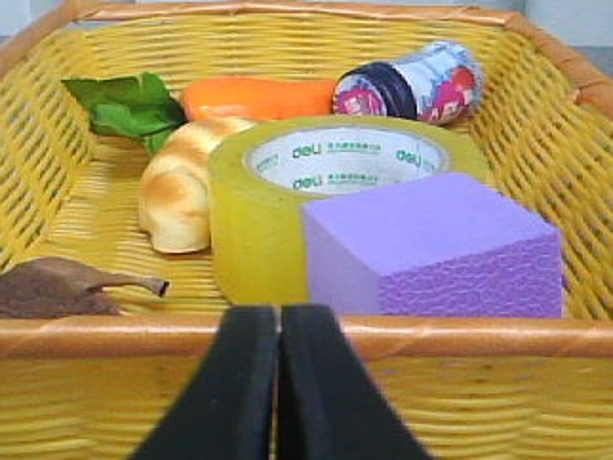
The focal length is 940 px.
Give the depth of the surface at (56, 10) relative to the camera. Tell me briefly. The camera sees the surface at (56, 10) at a depth of 530 millimetres.
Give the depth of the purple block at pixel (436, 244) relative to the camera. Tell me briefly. The camera sees the purple block at pixel (436, 244) at a depth of 271 millimetres.
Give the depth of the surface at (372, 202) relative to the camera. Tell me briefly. The camera sees the surface at (372, 202) at a depth of 303 millimetres.
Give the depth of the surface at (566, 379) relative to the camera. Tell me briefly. The camera sees the surface at (566, 379) at a depth of 235 millimetres.
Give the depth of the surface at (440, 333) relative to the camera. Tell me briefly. The camera sees the surface at (440, 333) at a depth of 217 millimetres.
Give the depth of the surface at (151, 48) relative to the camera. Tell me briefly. The camera sees the surface at (151, 48) at a depth of 560 millimetres.
